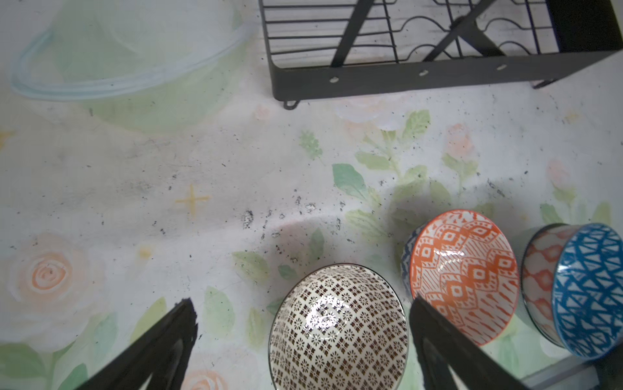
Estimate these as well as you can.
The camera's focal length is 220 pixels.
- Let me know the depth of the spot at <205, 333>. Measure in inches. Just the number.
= 8.5
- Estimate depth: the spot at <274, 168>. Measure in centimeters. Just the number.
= 24.7
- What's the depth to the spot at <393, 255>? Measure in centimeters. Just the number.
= 25.6
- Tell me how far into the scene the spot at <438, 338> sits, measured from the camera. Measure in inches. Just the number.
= 3.1
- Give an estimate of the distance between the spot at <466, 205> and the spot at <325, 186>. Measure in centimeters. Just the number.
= 18.5
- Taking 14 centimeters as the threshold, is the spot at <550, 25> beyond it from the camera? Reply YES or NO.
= YES.
